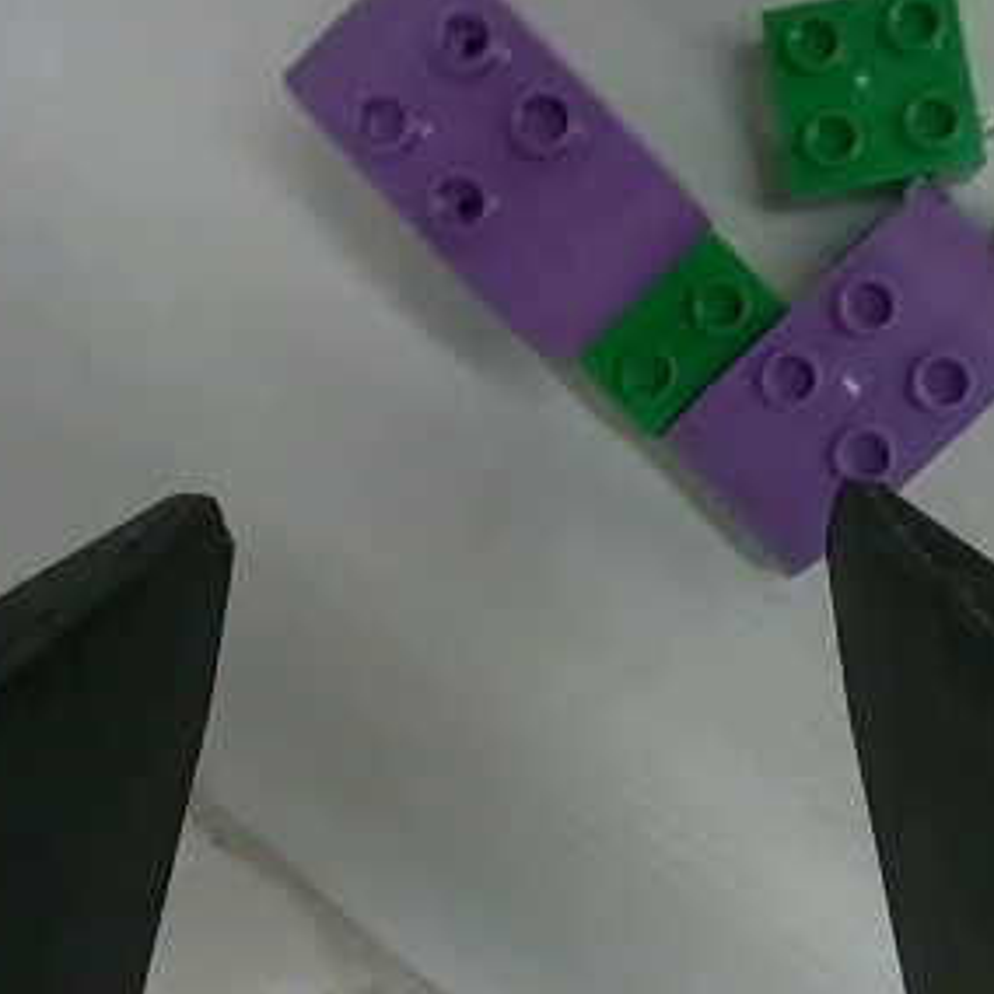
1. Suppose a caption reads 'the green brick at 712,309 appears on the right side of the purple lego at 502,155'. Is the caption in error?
no
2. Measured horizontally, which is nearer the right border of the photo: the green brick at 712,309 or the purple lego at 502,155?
the green brick
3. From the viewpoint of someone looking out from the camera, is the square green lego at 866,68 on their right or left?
right
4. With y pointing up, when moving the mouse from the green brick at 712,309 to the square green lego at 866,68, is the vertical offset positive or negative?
positive
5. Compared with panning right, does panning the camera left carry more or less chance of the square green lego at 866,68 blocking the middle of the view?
less
